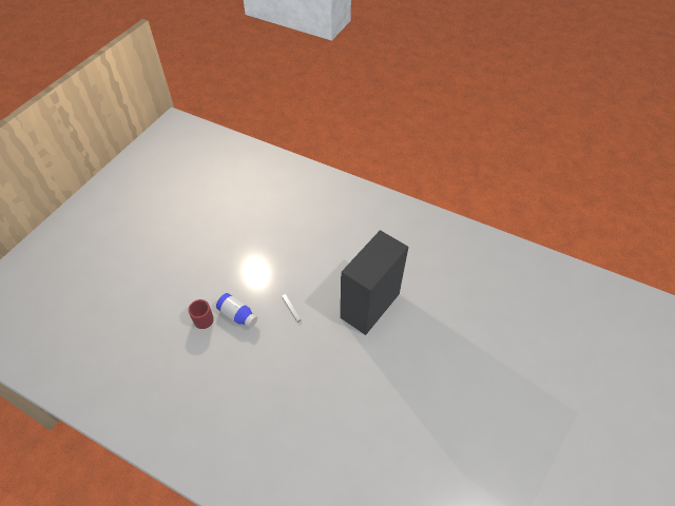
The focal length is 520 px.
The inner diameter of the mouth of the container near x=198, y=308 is 0.042 m.
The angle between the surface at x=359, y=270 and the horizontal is 0°.
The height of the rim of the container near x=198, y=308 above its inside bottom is 0.050 m.
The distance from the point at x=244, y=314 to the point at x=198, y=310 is 0.119 m.
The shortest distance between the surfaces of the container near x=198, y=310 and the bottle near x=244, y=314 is 0.013 m.
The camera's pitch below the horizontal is 54°.
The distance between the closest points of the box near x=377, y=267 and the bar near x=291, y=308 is 0.093 m.
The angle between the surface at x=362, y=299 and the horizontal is 90°.
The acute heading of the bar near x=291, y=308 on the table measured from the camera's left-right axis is 60°.
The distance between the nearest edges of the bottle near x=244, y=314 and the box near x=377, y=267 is 0.194 m.
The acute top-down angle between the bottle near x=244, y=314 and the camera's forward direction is 55°.
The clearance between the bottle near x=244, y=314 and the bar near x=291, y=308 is 0.081 m.
